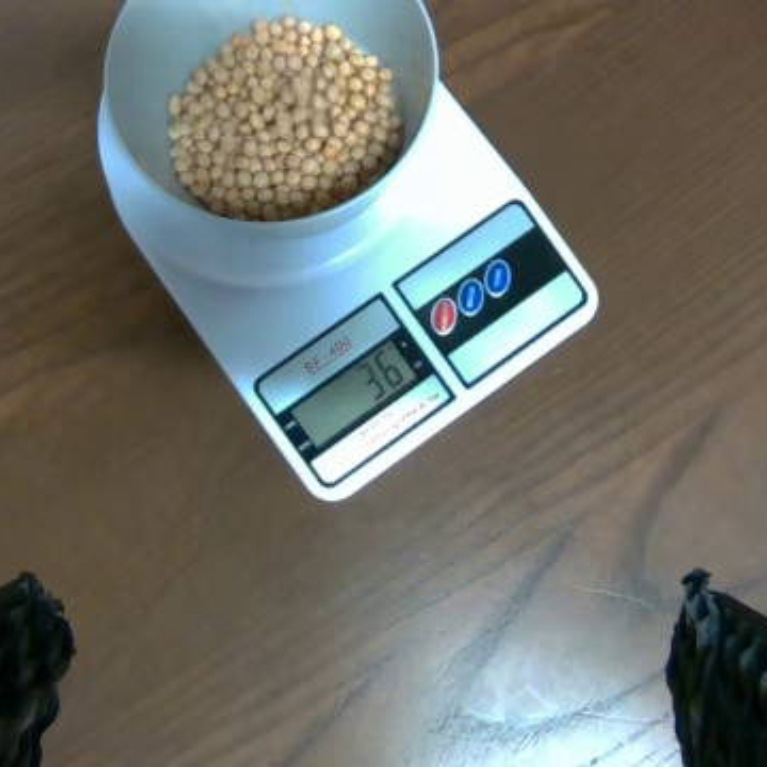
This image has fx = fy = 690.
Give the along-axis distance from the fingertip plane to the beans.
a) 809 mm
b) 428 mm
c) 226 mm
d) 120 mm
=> c)
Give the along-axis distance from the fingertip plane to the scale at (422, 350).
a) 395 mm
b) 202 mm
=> b)
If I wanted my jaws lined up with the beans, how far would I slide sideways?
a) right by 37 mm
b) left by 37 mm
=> b)
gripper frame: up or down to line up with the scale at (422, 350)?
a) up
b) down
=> b)
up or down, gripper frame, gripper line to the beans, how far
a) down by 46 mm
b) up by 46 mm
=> b)
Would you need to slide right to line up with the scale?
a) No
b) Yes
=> b)
